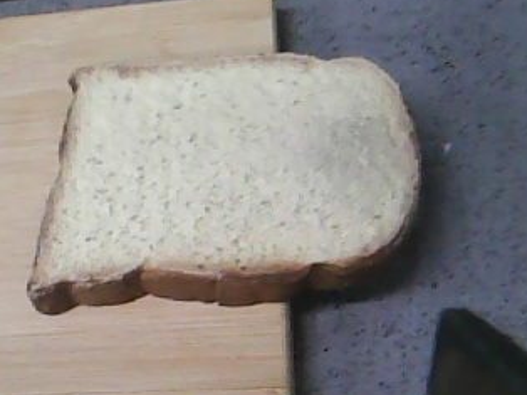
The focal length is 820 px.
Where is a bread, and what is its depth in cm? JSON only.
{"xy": [244, 180], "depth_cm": 30.2}
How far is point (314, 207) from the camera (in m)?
0.290
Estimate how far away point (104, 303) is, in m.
0.299
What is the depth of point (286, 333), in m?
0.281
